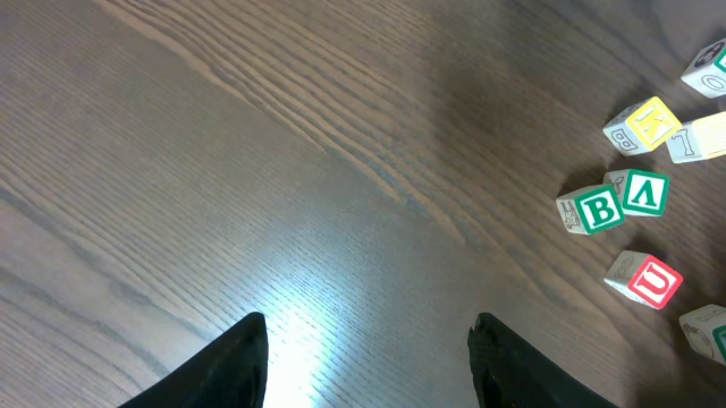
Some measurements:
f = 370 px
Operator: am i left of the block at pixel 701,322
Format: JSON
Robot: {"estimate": true}
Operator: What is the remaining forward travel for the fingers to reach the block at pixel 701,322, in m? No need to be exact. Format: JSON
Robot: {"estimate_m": 0.14}
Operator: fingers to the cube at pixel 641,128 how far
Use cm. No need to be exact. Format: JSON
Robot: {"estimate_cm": 28}
